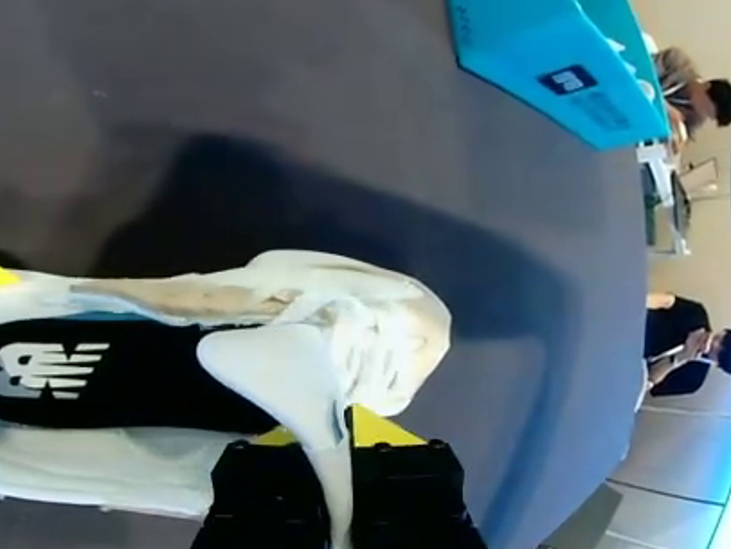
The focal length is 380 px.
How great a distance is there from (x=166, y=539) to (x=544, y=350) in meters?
0.413

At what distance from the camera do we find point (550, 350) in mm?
411

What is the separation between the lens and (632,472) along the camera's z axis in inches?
54.48

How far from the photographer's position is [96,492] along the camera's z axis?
115mm

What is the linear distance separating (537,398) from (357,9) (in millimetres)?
442

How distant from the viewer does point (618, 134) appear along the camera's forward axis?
0.439 m

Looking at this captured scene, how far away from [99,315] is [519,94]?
435 millimetres

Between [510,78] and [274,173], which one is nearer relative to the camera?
[274,173]

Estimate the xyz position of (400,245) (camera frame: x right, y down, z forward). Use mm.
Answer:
(26, -21, 278)

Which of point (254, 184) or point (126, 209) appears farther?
point (254, 184)

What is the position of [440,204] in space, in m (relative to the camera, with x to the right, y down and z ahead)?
(0.061, -0.057, 0.303)

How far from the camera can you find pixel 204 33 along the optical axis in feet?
0.630

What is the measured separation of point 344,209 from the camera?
9.93 inches

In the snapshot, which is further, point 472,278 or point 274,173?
point 472,278

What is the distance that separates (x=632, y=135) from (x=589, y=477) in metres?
0.594

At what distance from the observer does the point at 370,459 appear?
86mm

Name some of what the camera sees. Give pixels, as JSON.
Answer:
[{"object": "white tongue", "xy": [297, 366]}]

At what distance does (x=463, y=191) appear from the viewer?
0.319 metres
